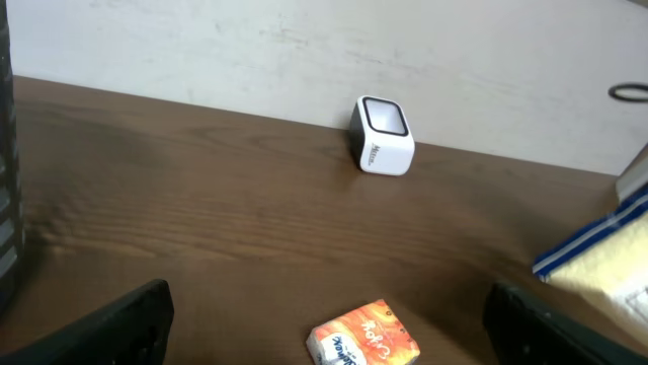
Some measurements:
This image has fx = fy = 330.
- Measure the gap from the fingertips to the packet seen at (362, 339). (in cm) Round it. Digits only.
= 18
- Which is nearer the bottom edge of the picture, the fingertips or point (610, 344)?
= point (610, 344)
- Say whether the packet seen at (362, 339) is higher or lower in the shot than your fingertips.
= lower
